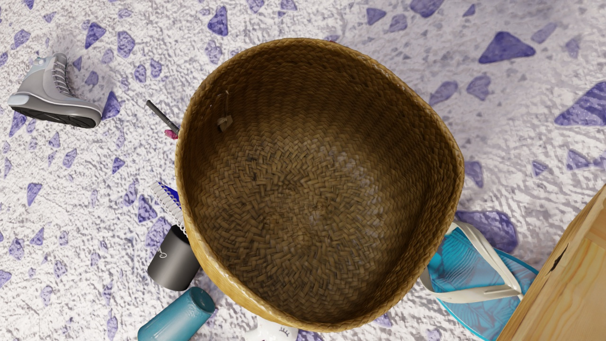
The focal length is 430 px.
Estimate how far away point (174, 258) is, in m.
0.73
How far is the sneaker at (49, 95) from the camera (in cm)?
96.4
